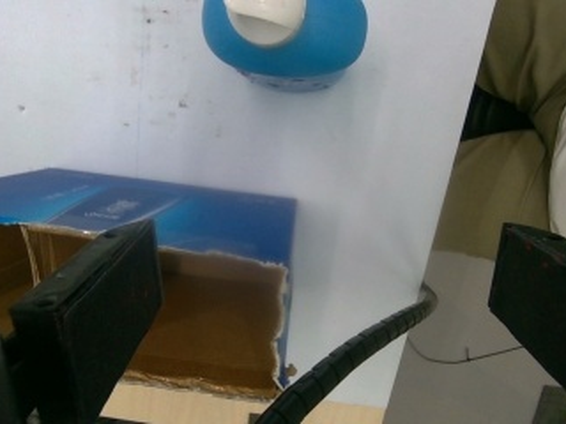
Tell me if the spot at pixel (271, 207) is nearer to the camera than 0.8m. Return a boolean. True
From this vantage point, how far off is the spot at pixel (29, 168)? 0.39m.
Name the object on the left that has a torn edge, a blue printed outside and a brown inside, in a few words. An open cardboard box
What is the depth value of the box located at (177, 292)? 0.36m.
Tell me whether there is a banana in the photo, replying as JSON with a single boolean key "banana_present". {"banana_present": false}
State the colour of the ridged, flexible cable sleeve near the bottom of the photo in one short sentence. The cable sleeve is black.
